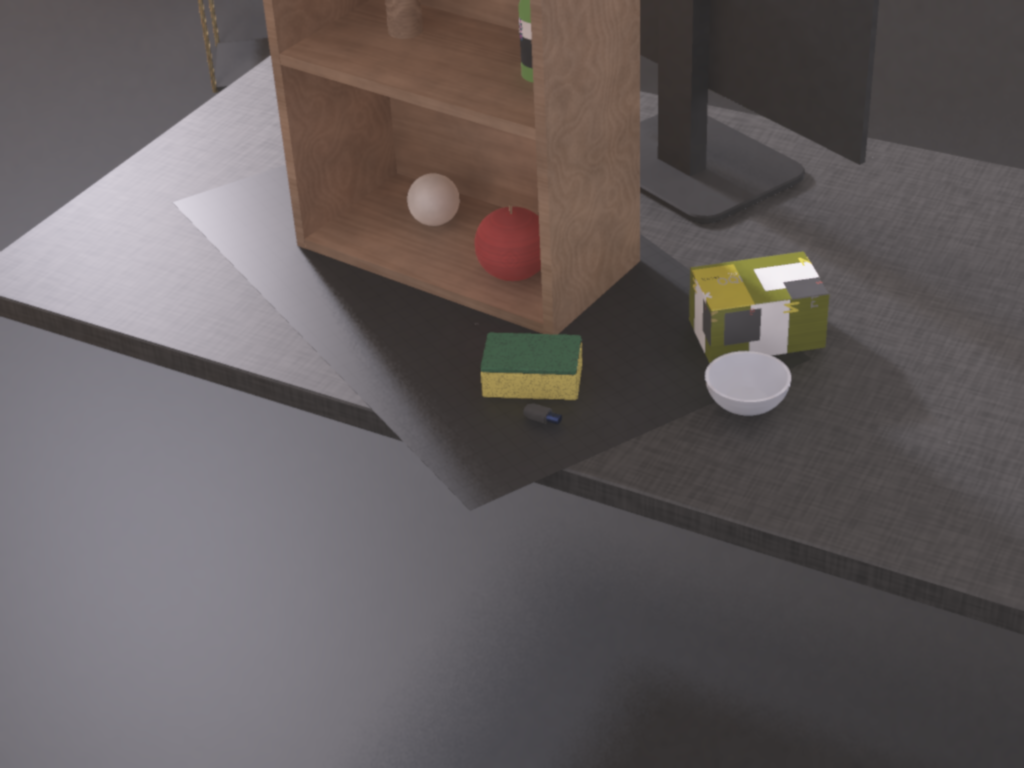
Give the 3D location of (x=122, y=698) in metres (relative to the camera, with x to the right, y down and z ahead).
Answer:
(-0.500, 0.404, 2.255)

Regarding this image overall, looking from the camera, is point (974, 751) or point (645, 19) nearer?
point (645, 19)

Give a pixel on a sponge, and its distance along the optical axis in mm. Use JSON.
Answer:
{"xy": [531, 366], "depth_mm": 1671}

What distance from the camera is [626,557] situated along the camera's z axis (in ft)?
7.958

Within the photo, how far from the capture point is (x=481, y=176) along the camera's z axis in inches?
76.71

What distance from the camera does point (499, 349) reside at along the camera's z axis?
1695mm

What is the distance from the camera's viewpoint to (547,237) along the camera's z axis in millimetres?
1700

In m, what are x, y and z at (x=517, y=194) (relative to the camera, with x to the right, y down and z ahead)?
(0.006, -0.208, 1.930)

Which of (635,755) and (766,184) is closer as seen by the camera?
(766,184)

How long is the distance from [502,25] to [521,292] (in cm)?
27.7

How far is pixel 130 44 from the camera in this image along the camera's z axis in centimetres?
380.5

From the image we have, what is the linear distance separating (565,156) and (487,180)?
11.16 inches

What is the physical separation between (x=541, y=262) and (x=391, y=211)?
0.295 meters

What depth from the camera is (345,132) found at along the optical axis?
6.299ft

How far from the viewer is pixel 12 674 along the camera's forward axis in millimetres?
2299

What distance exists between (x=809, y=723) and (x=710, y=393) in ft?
2.258

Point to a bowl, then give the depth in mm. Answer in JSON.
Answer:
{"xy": [747, 382], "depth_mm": 1684}

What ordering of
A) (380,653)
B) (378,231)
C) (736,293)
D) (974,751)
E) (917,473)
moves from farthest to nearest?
(380,653), (974,751), (378,231), (736,293), (917,473)

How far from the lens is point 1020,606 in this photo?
143.6 centimetres
